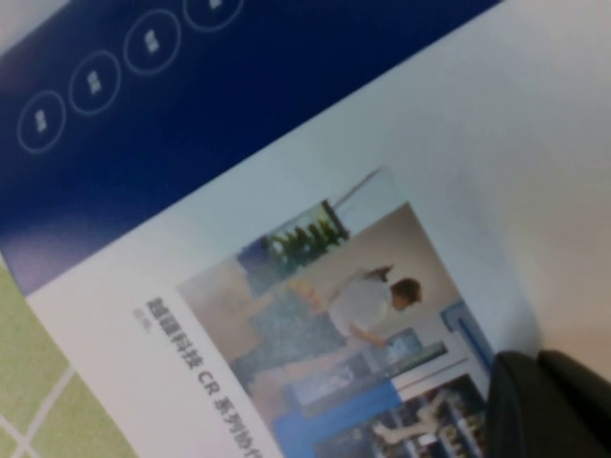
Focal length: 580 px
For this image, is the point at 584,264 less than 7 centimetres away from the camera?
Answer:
no
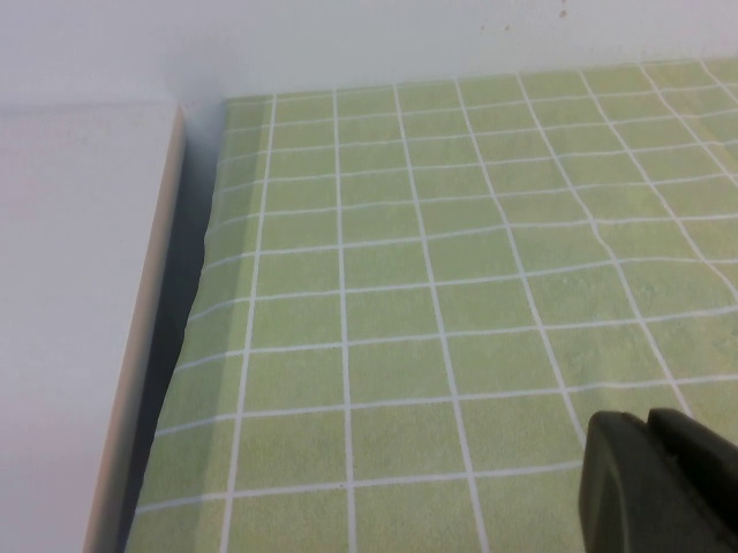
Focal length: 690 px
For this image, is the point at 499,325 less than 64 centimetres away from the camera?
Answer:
yes
